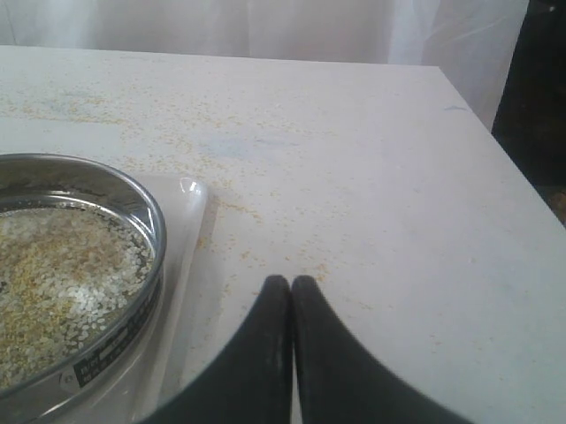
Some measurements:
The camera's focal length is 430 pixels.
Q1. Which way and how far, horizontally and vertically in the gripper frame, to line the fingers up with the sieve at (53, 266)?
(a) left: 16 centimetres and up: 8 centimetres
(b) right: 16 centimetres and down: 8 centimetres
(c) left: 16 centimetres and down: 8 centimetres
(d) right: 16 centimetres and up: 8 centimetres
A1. (c)

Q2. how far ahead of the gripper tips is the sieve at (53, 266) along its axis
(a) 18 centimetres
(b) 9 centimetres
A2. (a)

